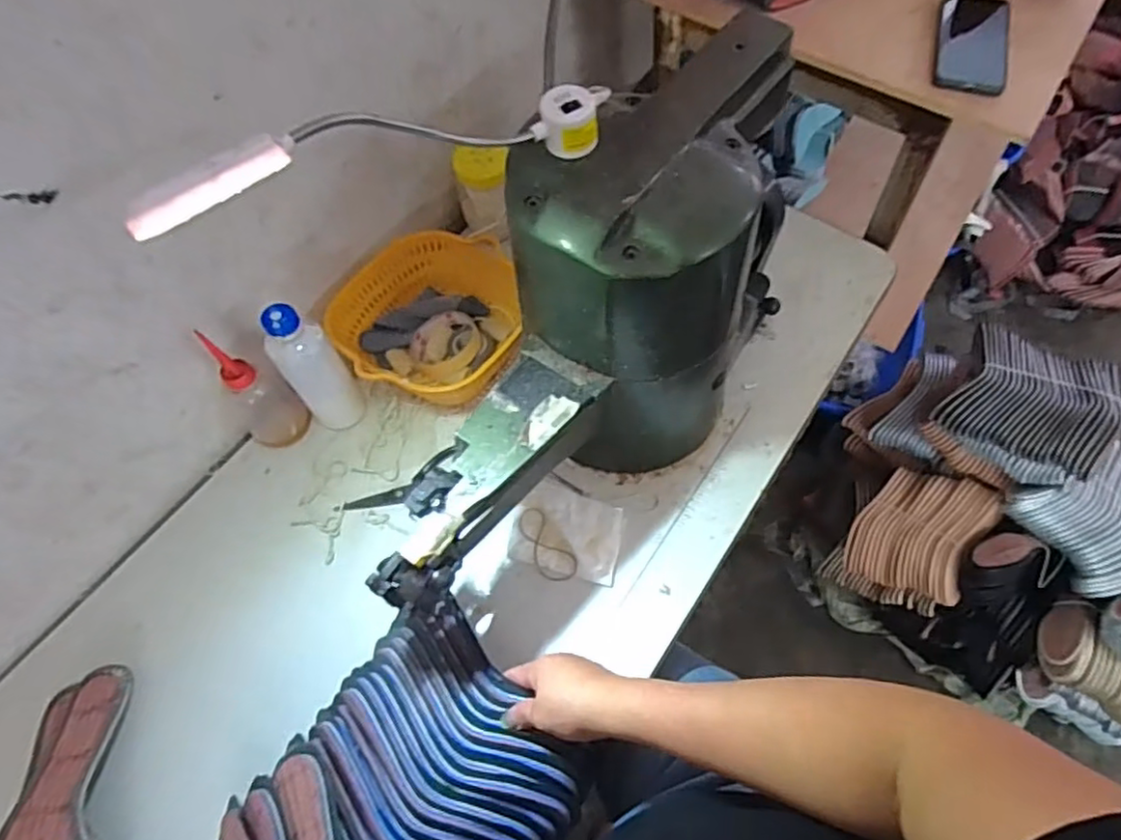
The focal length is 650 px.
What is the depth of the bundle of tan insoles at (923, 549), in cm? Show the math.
Edges: (950, 475), (883, 603)
Physical size: about 27.5 cm
Size in pixels = sqrt((950 - 883)^2 + (603 - 475)^2) = 144 px
Distance = focal length * physical size / size in pixels = 650 * 27.5 / 144 = 124.1 cm
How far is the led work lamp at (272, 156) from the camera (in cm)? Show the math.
Edges: (142, 197), (598, 109)
Physical size: about 28.7 cm
Size in pixels = sqrt((598 - 142)^2 + (197 - 109)^2) = 464 px
Distance = focal length * physical size / size in pixels = 650 * 28.7 / 464 = 40.2 cm
